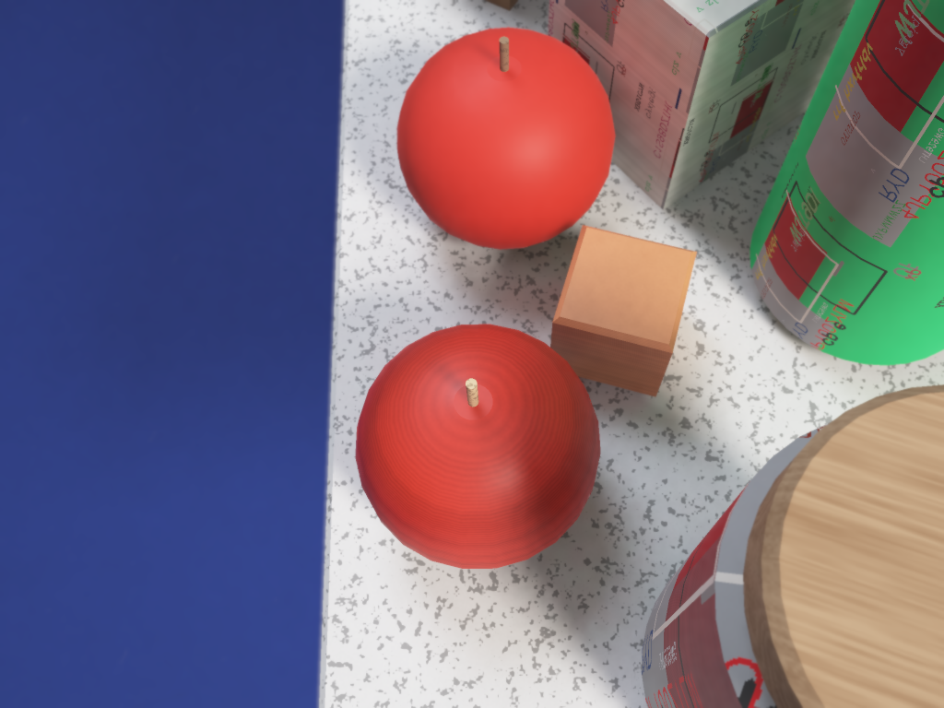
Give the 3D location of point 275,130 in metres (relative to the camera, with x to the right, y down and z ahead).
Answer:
(-0.281, -0.319, 1.244)

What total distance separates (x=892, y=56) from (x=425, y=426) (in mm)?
123

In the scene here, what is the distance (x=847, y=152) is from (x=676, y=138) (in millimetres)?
65

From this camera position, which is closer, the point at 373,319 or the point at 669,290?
the point at 669,290

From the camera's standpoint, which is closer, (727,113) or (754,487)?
(754,487)

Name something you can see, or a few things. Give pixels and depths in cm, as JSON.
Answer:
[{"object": "cube", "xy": [621, 309], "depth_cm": 23.4}]

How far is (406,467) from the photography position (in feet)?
0.648

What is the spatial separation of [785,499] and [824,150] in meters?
0.112

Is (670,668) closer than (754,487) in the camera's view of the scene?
No

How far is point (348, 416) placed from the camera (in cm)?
25.9

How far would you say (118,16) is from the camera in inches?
53.36

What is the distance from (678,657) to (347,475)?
0.113m

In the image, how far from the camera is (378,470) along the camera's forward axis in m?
0.203

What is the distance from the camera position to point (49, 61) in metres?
1.320

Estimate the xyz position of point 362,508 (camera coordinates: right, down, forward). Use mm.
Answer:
(-31, 44, 246)

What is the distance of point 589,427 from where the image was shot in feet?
0.685

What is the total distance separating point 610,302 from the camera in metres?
0.235

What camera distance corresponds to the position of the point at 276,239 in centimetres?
116.3
